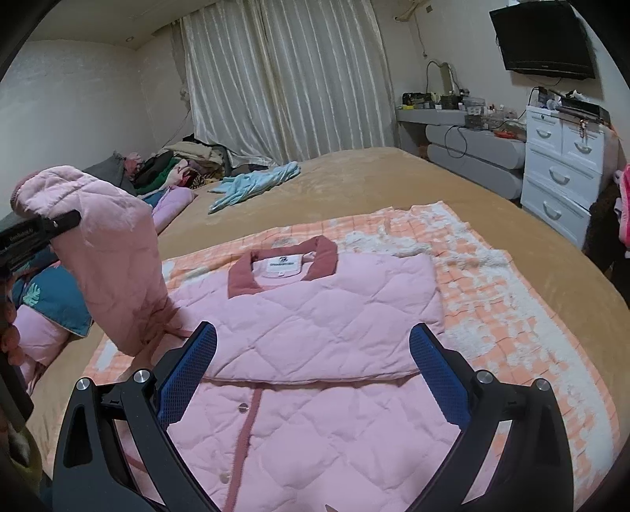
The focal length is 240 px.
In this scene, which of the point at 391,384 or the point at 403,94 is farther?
the point at 403,94

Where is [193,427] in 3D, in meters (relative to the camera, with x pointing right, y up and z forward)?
(-0.152, -0.214, 0.223)

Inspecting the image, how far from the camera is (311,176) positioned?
1.157 metres

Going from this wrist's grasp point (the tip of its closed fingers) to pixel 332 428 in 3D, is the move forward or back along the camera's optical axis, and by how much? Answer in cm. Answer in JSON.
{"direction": "forward", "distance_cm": 8.2}

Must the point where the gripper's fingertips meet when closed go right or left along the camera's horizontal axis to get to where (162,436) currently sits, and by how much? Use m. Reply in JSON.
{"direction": "left", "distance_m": 0.040}

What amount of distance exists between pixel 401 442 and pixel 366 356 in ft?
0.370

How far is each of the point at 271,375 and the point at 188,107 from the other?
3.029 m

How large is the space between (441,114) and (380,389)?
2164 millimetres

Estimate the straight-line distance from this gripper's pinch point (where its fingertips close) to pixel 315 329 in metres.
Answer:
0.180

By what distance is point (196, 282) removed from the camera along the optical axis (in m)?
0.520

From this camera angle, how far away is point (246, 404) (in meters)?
0.255

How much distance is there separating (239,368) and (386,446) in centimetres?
19.8

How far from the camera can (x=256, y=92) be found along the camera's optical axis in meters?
2.090

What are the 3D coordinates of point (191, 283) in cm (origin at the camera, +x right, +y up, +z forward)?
(-28.8, -5.9, 52.1)

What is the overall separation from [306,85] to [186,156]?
1447 millimetres

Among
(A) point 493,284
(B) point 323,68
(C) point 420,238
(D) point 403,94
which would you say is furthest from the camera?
(D) point 403,94

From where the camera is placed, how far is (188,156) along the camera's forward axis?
1.895 meters

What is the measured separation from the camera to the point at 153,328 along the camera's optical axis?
356mm

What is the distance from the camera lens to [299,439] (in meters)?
0.205

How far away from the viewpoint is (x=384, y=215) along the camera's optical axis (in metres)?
0.601

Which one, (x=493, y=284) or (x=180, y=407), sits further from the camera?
(x=493, y=284)

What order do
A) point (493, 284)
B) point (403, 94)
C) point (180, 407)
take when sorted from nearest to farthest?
point (180, 407) → point (493, 284) → point (403, 94)

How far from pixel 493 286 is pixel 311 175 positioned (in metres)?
1.012

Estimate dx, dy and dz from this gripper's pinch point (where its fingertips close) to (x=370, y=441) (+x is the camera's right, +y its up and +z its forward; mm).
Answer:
(57, -148, 59)

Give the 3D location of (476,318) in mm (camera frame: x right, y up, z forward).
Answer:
(248, -90, 298)

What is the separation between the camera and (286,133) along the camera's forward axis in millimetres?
2395

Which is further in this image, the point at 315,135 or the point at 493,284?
the point at 315,135
